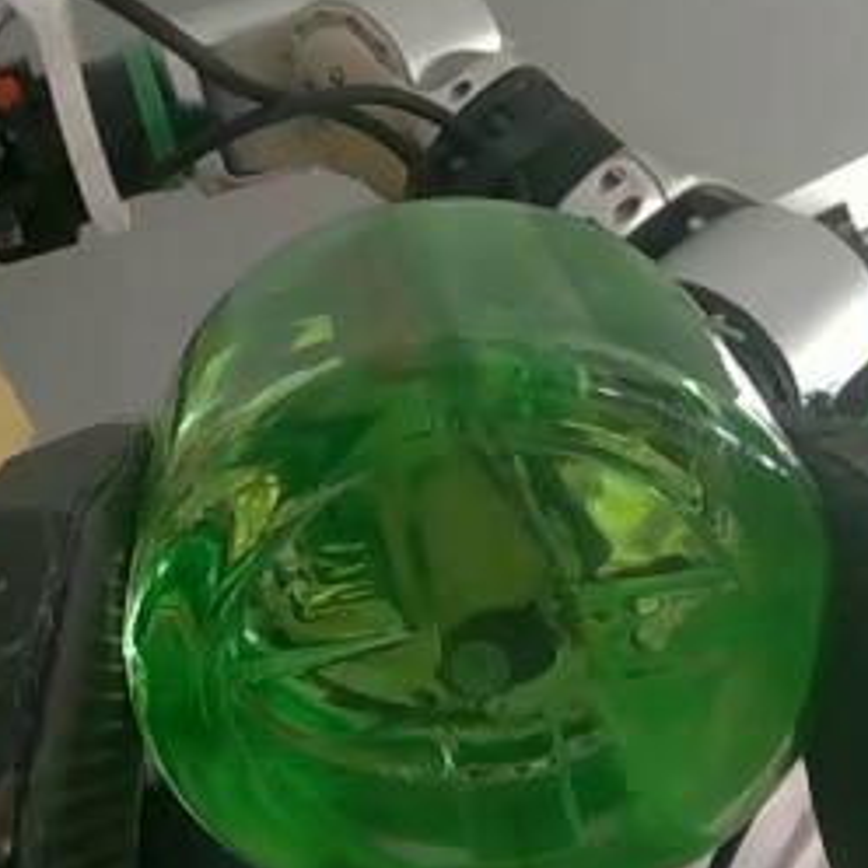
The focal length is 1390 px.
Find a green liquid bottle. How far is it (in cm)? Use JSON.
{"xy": [481, 568], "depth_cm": 8.3}
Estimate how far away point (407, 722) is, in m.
0.086
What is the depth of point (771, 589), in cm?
8.2
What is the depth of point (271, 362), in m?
0.086
